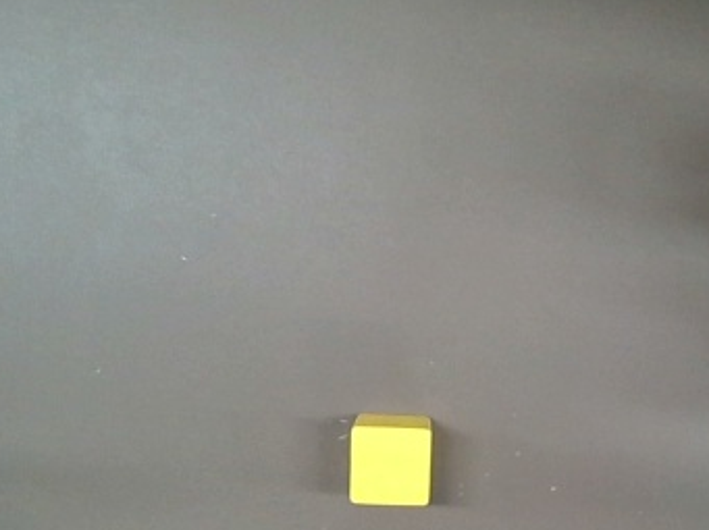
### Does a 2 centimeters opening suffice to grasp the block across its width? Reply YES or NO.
NO

